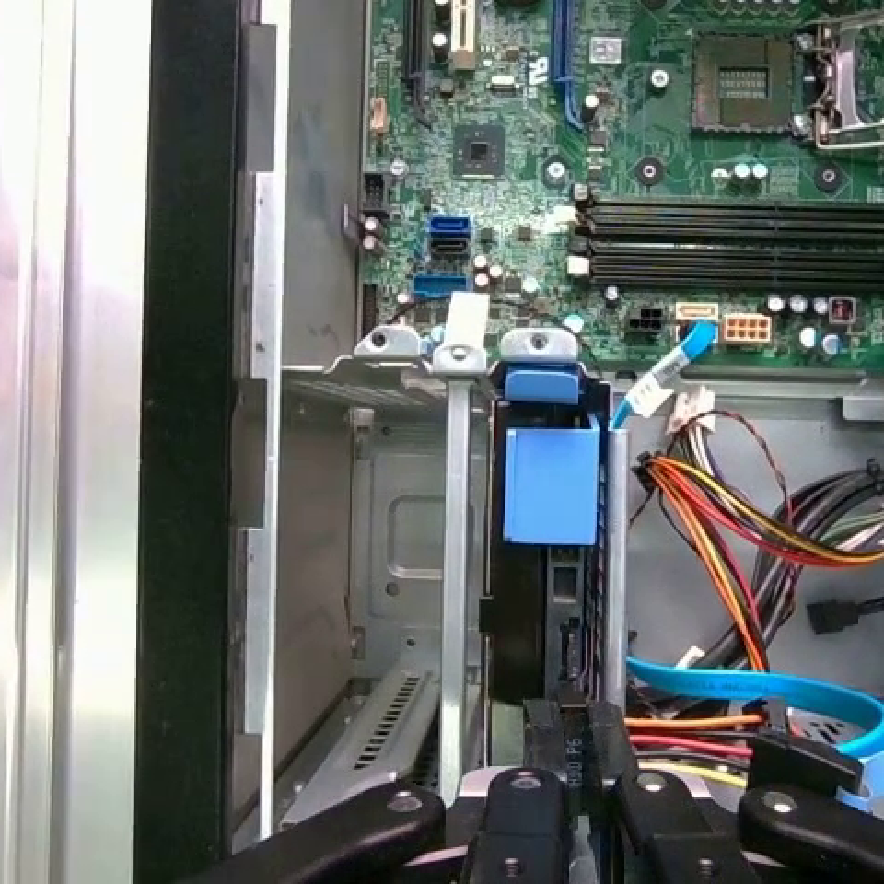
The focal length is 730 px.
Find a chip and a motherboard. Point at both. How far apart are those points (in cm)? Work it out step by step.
Chip: at (744, 72), depth ≈ 30.3 cm
Motherboard: at (614, 166), depth ≈ 30.5 cm
Gap across the image ≈ 6.7 cm
Depth gap = 30.5 - 30.3 = 0.2 cm
Total distance = √(gap across the image² + depth gap²) = √(6.7² + 0.2²) = 6.7 cm
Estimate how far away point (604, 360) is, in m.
0.310
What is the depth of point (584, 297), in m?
0.304
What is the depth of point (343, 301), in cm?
29.1
